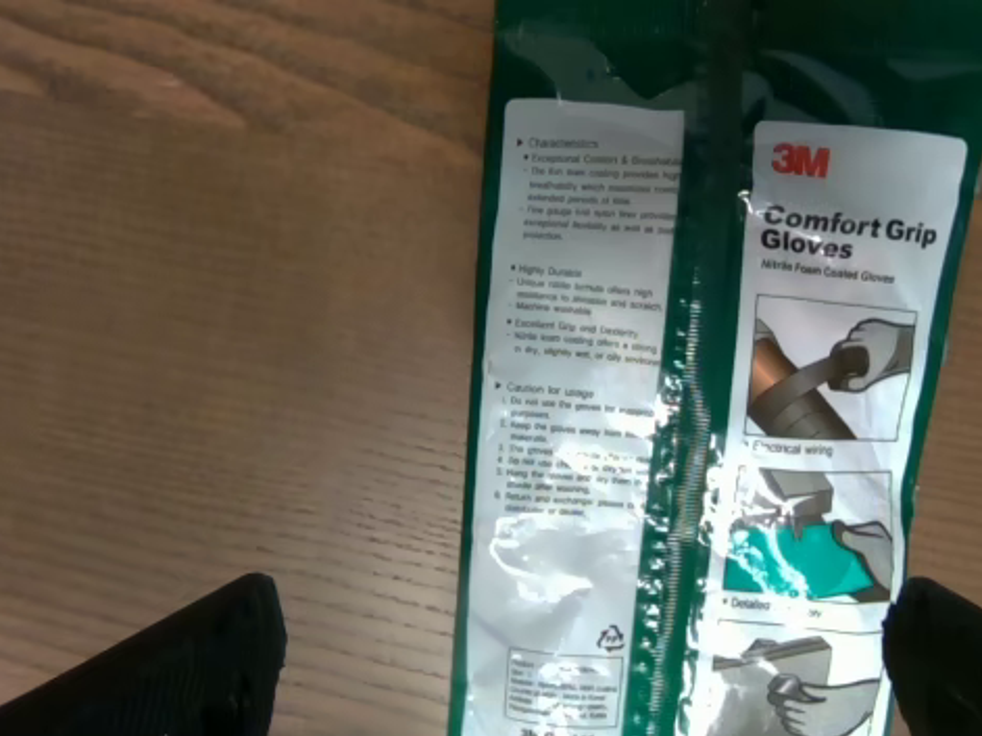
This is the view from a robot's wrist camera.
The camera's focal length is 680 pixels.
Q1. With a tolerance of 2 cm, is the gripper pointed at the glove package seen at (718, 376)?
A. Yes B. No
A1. B. No

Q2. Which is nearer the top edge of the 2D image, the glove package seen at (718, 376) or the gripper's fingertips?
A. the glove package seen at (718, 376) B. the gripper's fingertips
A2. A. the glove package seen at (718, 376)

